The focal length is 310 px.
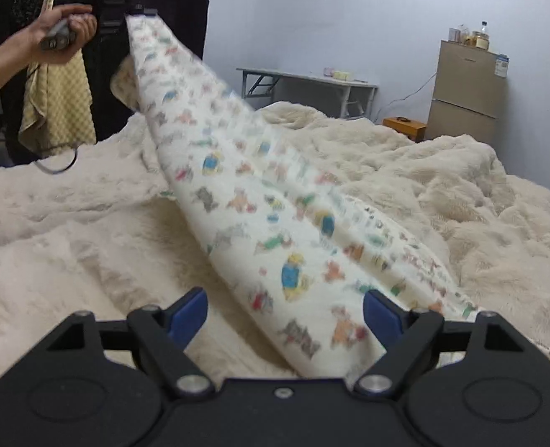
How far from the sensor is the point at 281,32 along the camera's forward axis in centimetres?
238.3

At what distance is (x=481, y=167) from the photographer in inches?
21.59

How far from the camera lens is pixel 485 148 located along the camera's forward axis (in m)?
0.588

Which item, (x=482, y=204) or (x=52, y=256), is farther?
(x=482, y=204)

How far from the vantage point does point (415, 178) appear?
576 millimetres

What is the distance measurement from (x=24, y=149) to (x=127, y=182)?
99.1 centimetres

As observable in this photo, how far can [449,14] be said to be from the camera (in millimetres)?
1460

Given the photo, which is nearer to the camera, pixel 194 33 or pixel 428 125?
pixel 428 125

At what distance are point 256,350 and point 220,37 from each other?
109.26 inches

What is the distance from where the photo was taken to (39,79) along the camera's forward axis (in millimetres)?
993

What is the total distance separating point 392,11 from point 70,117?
2130mm

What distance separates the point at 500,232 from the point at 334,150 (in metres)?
0.672

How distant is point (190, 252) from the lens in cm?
22.8

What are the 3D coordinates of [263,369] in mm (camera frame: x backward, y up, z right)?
(-164, -83, -7)

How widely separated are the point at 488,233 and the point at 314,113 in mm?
1126

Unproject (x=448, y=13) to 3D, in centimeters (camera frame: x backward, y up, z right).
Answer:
(-146.5, 138.6, 112.9)

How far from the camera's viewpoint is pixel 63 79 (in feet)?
3.604

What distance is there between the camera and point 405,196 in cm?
52.6

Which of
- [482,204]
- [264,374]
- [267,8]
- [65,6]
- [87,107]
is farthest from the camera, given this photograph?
[267,8]

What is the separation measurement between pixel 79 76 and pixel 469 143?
1585mm

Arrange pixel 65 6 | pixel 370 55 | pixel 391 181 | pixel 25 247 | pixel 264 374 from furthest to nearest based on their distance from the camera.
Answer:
pixel 370 55
pixel 391 181
pixel 65 6
pixel 25 247
pixel 264 374

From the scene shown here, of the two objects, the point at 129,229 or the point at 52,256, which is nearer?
the point at 52,256

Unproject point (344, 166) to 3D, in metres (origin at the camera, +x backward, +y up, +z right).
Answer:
(-0.820, 0.153, 0.188)
